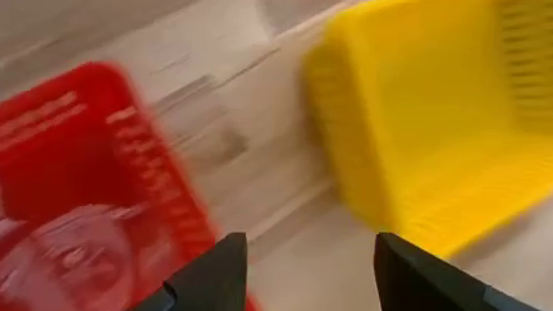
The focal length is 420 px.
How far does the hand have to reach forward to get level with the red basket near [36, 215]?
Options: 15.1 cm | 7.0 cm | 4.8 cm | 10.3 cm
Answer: 7.0 cm
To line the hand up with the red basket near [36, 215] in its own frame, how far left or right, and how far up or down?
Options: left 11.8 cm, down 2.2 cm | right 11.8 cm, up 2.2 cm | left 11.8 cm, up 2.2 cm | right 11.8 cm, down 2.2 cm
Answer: left 11.8 cm, down 2.2 cm
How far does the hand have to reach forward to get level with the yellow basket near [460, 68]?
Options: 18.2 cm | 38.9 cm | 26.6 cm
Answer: 18.2 cm
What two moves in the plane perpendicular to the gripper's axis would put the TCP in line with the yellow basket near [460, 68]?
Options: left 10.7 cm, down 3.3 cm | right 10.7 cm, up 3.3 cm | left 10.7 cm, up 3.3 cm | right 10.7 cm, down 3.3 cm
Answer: right 10.7 cm, up 3.3 cm
